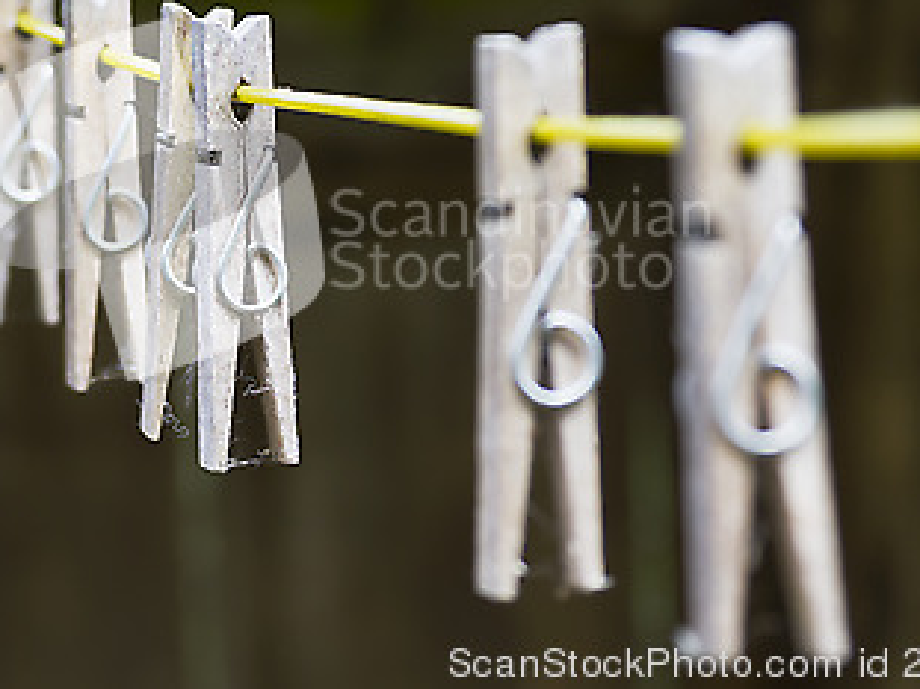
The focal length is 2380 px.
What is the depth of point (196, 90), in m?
0.344
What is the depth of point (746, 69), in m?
0.272
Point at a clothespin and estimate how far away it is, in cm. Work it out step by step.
Pixel: (749, 344)
Endpoints: (726, 36), (803, 652)
Size in pixels = sqrt((803 - 726)**2 + (652 - 36)**2) = 621 px
True size ~ 7.1 cm
Depth = focal length * true size / size in pixels = 2380 * 7.1 / 621 = 27.2 cm
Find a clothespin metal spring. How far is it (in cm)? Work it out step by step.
Pixel: (767, 359)
Endpoints: (764, 456), (779, 220)
Size in pixels = sqrt((779 - 764)**2 + (456 - 220)**2) = 236 px
True size ~ 2.7 cm
Depth = focal length * true size / size in pixels = 2380 * 2.7 / 236 = 27.2 cm
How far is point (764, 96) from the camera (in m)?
0.273
